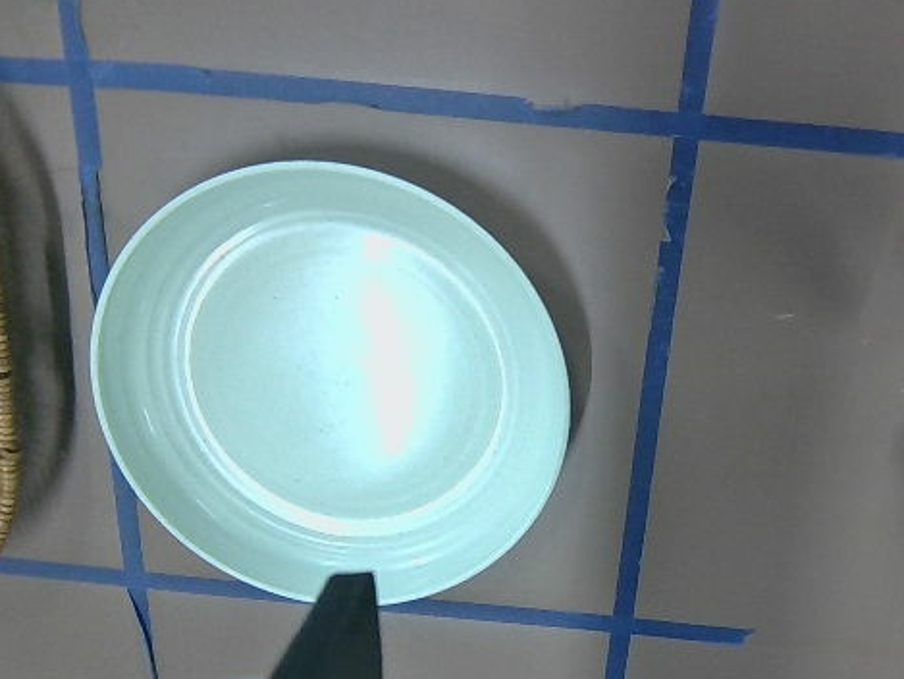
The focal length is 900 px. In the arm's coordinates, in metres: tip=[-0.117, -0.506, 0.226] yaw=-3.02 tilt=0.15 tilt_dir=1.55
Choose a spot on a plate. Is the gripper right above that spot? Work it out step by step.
Plate: pixel (328, 371)
Going straight down, the gripper lands at: (632, 276)
Error right in the image: about -0.130 m
Error up in the image: about -0.039 m
Image right, in the arm's axes = (cos(yaw), sin(yaw)) = (cos(-3.02), sin(-3.02)) = (-0.993, -0.121)
Image up, in the arm's axes = (-sin(yaw), cos(yaw)) = (0.121, -0.993)
Move = error right * image right + error up * image up = -0.130 * (-0.993, -0.121) + (-0.039) * (0.121, -0.993) = (0.124, 0.054) m
Goal = tip + move = (-0.117, -0.506) + (0.124, 0.054) = (0.007, -0.452) m
Distance to move = sqrt(0.124^2 + 0.054^2) = 0.135 m
Lined up (within 0.02 m)? 0.135 >= 0.02, so no
